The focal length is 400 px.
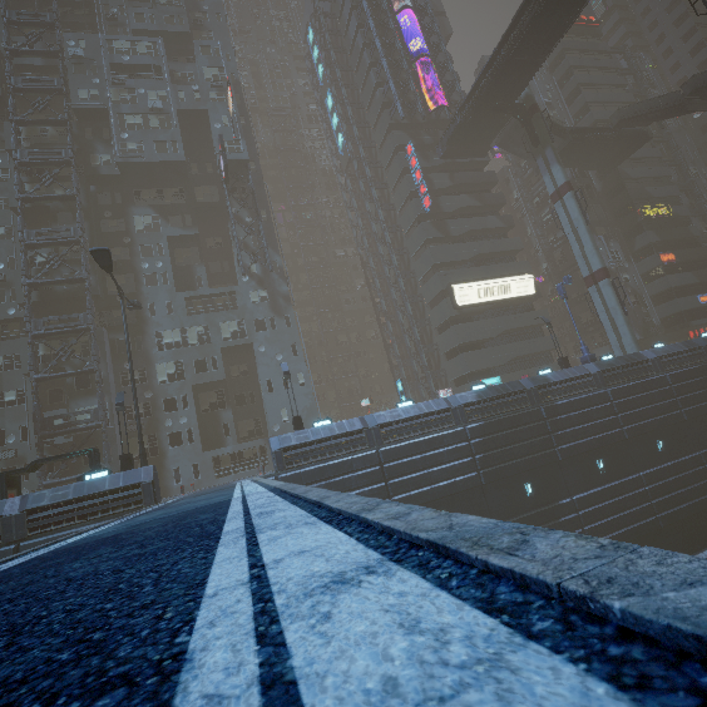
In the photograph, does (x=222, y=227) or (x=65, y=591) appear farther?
(x=222, y=227)

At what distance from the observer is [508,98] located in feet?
132

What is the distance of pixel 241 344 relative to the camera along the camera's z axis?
37.5 meters

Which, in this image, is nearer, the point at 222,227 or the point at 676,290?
the point at 222,227

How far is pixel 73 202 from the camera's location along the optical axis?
35.5m

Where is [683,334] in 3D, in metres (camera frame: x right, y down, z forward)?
(41.03, -2.41, 51.07)

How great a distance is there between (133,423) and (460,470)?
26.5 metres

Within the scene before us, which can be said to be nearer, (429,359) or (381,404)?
(429,359)

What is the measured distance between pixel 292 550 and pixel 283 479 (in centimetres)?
2087

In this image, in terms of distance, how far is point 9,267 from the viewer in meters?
34.0

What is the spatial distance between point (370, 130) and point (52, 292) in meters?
40.3

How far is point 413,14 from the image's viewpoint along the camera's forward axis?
162 feet

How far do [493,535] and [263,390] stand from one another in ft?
120

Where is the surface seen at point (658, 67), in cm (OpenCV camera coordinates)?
(5143, -4836, 6960)

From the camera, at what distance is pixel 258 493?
24.0 feet

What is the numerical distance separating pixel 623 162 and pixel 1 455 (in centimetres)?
7353

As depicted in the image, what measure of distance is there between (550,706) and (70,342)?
3837 centimetres

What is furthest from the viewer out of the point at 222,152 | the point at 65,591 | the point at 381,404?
the point at 381,404

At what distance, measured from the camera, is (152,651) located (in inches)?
44.5

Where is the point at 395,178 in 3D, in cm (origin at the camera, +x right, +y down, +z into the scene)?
(486, -2054, 4747)

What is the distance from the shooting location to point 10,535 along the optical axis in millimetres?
18084

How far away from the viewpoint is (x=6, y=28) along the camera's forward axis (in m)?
37.4

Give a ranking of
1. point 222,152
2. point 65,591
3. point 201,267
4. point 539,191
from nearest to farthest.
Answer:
point 65,591, point 222,152, point 201,267, point 539,191
